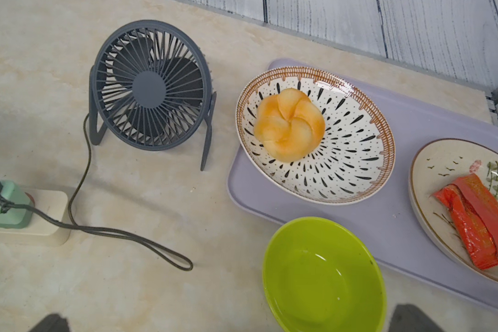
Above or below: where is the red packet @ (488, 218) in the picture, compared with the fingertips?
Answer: The red packet @ (488, 218) appears above the fingertips in the picture.
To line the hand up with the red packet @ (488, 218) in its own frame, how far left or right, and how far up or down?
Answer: To center the red packet @ (488, 218) on the tool axis, the gripper moves 11.8 inches right and 5.3 inches down.
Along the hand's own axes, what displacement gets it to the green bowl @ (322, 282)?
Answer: Using the gripper's own axes, the move from the fingertips to the green bowl @ (322, 282) is 4.1 inches right, 6.5 inches down and 6.1 inches forward.
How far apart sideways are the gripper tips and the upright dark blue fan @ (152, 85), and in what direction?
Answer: For the upright dark blue fan @ (152, 85): 2.7 inches left.
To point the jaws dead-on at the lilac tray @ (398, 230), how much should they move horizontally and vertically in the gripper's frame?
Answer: The sideways and vertical offset from the gripper's axis to the lilac tray @ (398, 230) is 8.2 inches right and 6.1 inches down.
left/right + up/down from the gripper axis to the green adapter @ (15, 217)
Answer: In the end effector's frame, pointing the fingers straight at the green adapter @ (15, 217) calls for a shift of 7.2 inches left and 3.7 inches down.
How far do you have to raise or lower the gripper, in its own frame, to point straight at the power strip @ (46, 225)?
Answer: For the arm to point straight at the power strip @ (46, 225), its up/down shift in the gripper's frame is 4.5 inches down.
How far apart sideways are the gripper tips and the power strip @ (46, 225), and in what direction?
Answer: For the power strip @ (46, 225): 6.6 inches left.
